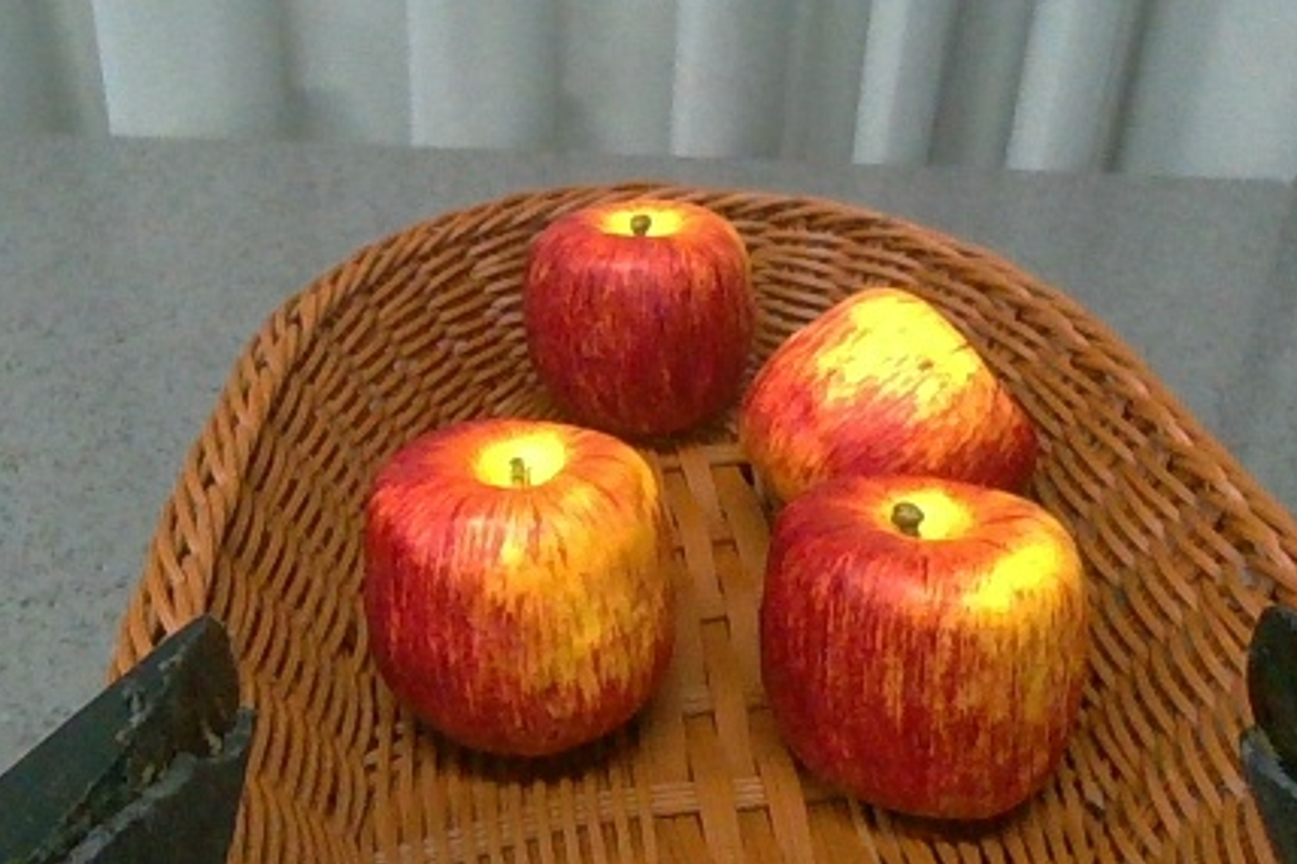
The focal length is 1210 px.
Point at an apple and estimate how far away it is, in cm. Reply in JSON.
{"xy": [925, 613], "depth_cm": 22.7}
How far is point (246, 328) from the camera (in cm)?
47.0
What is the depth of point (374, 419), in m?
0.352
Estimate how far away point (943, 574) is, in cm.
23.1
